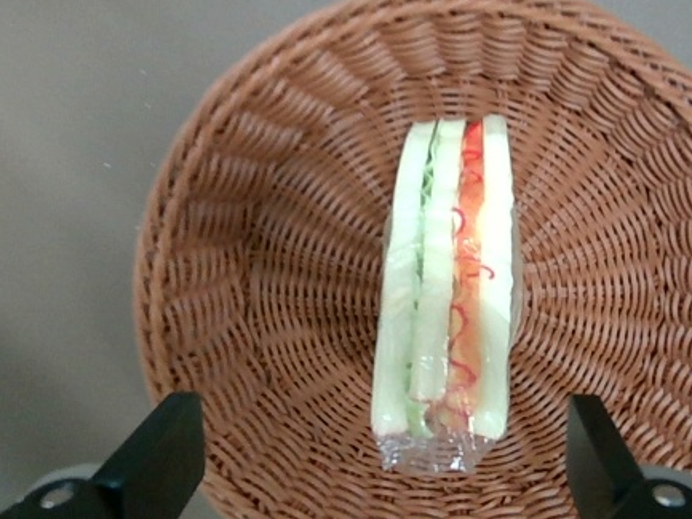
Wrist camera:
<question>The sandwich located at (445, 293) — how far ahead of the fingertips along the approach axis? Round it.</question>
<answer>around 7 centimeters</answer>
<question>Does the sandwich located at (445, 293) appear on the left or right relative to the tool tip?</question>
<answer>right</answer>
